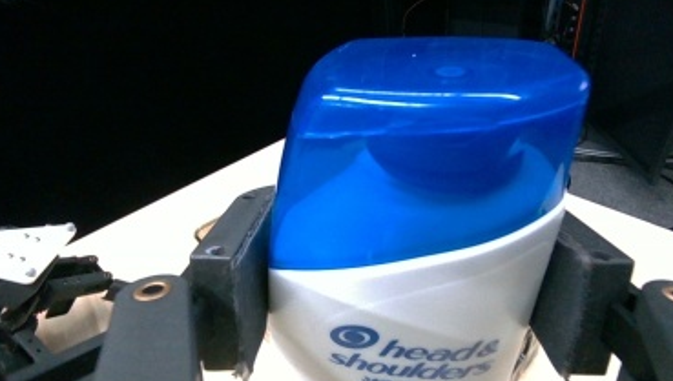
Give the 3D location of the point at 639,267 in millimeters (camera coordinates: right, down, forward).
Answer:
(273, 69, 345)

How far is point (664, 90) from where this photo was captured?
1.100 meters

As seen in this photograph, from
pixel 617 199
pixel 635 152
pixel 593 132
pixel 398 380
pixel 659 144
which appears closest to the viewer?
pixel 398 380

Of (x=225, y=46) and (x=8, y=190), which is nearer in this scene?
(x=8, y=190)

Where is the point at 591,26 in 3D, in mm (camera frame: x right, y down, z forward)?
(942, -606, 1407)

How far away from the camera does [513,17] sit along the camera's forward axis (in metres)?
1.128

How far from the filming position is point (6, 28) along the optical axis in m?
0.676

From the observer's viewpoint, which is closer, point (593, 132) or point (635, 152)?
point (635, 152)

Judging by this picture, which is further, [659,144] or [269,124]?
[659,144]

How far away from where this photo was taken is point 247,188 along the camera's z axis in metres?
0.548

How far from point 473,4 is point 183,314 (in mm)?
1338

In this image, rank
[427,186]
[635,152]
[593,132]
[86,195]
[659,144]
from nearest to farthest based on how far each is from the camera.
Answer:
[427,186], [86,195], [659,144], [635,152], [593,132]

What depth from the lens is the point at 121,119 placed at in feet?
2.706

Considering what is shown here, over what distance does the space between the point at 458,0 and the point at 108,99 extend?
39.78 inches

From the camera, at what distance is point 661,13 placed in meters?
1.087

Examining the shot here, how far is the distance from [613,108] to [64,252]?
1.614 metres

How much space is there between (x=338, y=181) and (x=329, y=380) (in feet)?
0.154

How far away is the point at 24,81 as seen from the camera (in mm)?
714

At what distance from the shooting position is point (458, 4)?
120.8 centimetres

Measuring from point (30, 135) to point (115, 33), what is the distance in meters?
0.246

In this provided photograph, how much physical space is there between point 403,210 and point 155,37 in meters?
0.888

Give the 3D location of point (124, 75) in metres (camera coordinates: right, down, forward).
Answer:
(-0.421, -0.229, 0.798)

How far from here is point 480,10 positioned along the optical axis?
3.853ft
